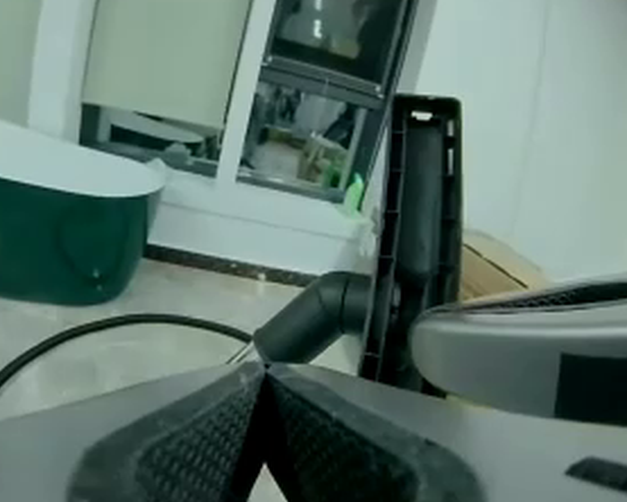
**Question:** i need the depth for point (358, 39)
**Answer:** About 5.3 feet.

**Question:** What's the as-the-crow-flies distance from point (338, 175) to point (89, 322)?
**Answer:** Roughly 4.8 feet in a straight line.

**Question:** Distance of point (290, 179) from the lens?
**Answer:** Roughly 6.2 feet from the viewpoint.

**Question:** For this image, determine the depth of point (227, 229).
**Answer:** Around 5.4 feet.

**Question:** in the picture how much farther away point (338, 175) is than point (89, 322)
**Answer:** It's 2.8 feet deeper.

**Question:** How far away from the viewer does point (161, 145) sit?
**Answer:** Point (161, 145) sits about 6.3 feet away.

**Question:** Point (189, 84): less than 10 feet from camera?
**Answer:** Yes

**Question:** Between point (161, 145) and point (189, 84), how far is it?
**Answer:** Somewhere around 2.0 feet.

